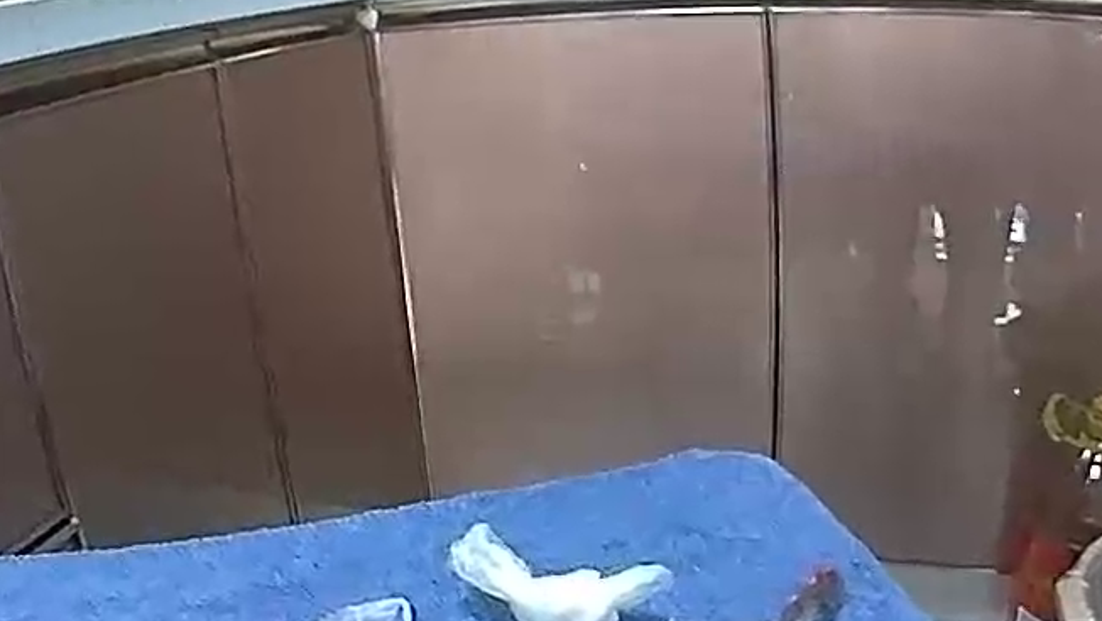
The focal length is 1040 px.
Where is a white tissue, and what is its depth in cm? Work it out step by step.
Location: (583, 601)
Edge pixels: (449, 564), (633, 608)
Apparent size = √((633 − 449)² + (608 − 564)²) = 189 px
Actual size ≈ 9.5 cm
Distance = focal length × actual size ÷ apparent size = 1040 × 9.5 ÷ 189 = 52.3 cm
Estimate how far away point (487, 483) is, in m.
1.328
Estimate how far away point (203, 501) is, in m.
0.933
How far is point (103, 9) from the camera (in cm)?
74.7
